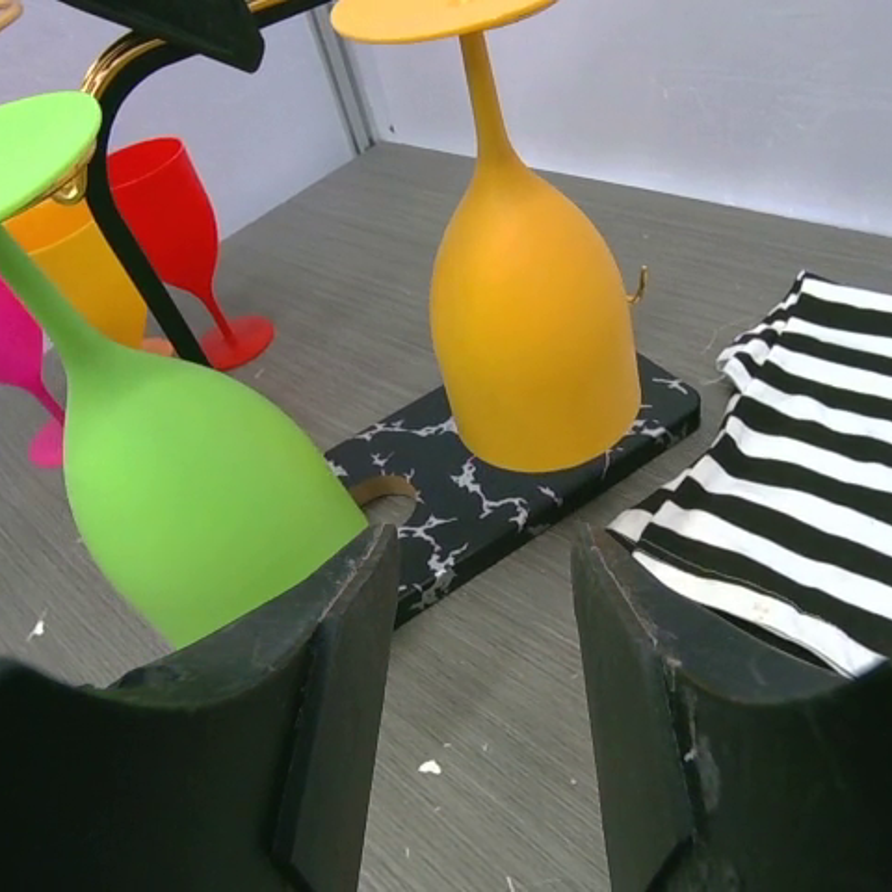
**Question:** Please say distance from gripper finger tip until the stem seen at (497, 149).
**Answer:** ~160 mm

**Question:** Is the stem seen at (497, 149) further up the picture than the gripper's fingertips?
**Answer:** yes

